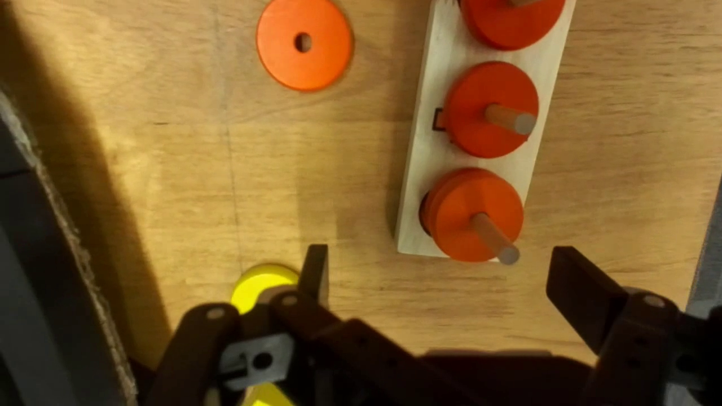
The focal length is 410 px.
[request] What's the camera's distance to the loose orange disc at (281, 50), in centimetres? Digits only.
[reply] 16.4
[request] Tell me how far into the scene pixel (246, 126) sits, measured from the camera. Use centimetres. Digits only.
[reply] 18.3
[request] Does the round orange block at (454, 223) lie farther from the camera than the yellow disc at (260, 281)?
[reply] no
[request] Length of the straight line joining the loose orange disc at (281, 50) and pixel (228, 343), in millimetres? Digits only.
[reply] 115
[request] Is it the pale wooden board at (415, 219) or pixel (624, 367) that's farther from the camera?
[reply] pale wooden board at (415, 219)
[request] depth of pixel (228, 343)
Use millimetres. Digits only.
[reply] 99
